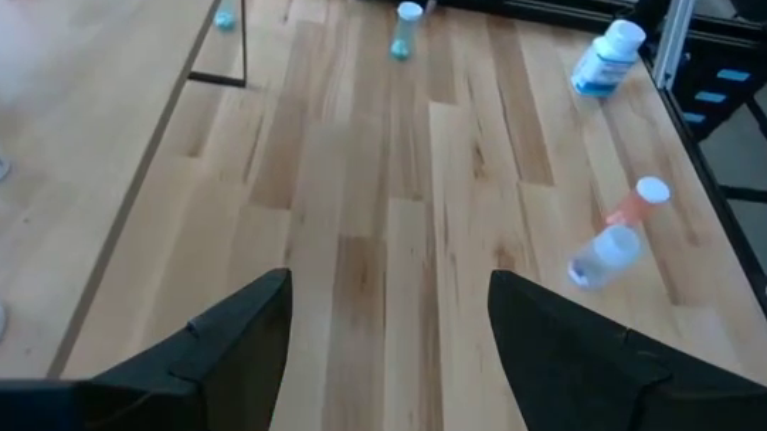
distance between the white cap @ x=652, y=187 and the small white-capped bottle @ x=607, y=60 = 19.7 centimetres
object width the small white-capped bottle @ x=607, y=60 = 5.2 centimetres
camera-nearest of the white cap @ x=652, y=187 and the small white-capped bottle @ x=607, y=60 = The white cap
